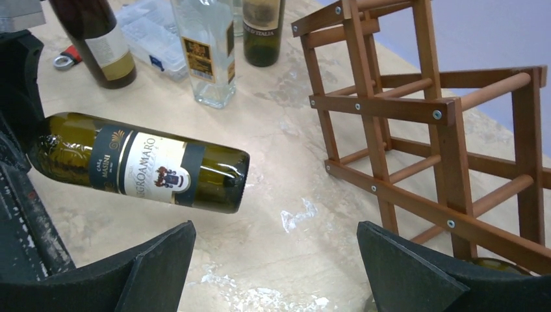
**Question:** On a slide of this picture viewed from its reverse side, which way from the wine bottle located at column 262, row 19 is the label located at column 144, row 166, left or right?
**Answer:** Right.

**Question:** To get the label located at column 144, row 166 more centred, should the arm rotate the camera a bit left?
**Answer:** Yes.

